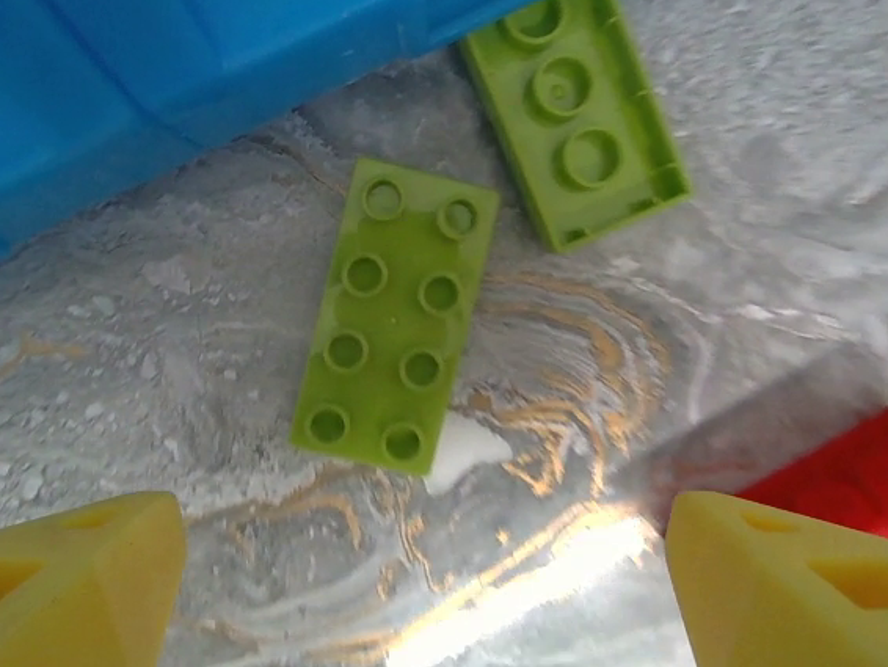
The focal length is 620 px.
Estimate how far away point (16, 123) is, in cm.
7.8
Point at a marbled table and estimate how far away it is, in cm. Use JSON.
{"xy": [143, 389], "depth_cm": 13.8}
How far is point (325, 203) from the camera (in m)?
0.138
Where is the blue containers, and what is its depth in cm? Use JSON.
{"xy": [222, 11], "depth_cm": 8.0}
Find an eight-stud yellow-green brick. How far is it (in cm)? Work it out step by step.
Pixel: (396, 317)
Edges: (359, 462), (429, 175)
Size in pixels = √((429 - 359)² + (462 - 175)²) = 295 px
Actual size ≈ 6.3 cm
Depth = focal length × actual size / size in pixels = 620 × 6.3 / 295 = 13.2 cm
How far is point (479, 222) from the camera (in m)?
0.127
